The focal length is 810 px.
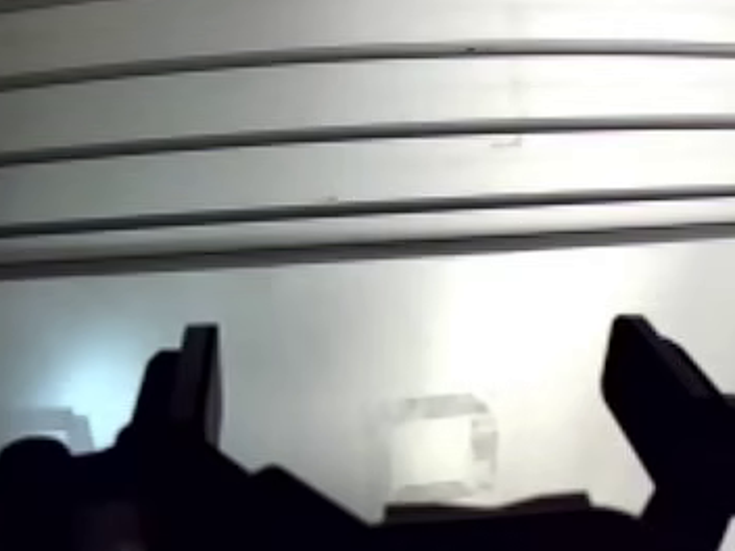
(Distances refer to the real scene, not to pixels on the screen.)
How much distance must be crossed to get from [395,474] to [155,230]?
25.4 cm

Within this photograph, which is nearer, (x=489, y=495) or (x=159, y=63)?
(x=159, y=63)

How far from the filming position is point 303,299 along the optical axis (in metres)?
0.523

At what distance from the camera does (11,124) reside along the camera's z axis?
468mm

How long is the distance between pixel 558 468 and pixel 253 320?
0.883 feet

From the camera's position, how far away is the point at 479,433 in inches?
22.95

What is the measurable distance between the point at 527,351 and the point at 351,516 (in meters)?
0.472

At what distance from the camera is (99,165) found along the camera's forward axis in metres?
0.486

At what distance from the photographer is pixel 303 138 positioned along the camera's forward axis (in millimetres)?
496

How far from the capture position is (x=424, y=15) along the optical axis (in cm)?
46.6

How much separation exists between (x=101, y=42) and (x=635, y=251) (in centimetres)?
37.7

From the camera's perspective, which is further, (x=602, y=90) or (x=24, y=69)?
(x=602, y=90)

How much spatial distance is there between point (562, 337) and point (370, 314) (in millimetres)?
140

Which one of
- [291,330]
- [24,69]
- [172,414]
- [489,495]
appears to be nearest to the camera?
[172,414]

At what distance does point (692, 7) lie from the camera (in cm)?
47.6

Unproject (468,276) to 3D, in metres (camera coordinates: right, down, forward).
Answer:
(0.067, 0.001, 0.528)

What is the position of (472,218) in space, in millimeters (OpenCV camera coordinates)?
(69, -37, 523)

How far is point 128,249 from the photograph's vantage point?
1.676 feet

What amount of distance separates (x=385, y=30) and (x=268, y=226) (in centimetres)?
14.6

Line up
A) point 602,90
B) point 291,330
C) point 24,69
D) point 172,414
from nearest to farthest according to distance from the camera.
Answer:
1. point 172,414
2. point 24,69
3. point 602,90
4. point 291,330

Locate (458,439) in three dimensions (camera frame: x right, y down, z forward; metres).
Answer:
(0.068, 0.121, 0.584)

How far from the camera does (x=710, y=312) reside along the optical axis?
56.0 centimetres
